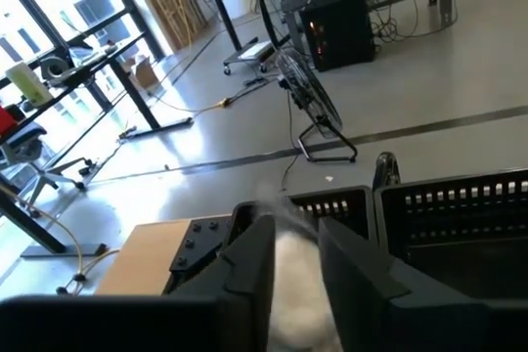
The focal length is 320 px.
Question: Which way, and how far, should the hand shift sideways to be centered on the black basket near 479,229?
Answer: It comes to 14.4cm to the right.

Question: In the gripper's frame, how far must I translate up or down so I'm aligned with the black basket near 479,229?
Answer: The gripper should go 5.6cm down.

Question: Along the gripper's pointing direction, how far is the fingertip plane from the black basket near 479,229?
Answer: Something like 10.4cm.

